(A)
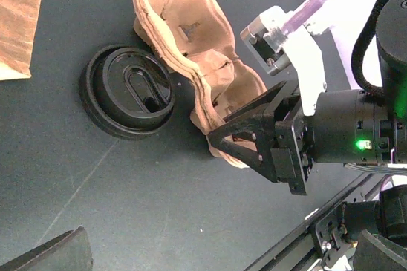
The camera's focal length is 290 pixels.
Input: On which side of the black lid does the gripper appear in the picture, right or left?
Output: right
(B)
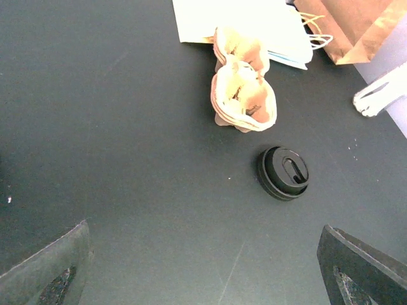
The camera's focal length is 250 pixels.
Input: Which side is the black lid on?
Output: right
